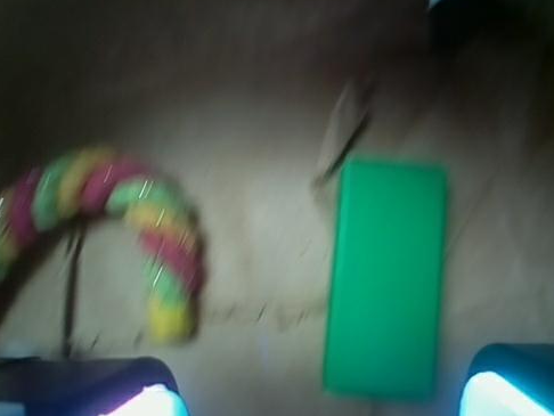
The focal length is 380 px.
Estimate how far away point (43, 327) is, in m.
0.133
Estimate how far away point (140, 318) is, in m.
0.130
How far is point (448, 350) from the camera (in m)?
0.113
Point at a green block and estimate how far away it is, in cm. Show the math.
Position in the image: (392, 208)
Opposite edges: (377, 396), (397, 163)
Span in the image = √((397 − 377)² + (396 − 163)²) = 234 px
Real span ≈ 6.2 cm
Distance from the camera = focal length × real span ÷ span in the image = 380 × 6.2 ÷ 234 = 10.1 cm
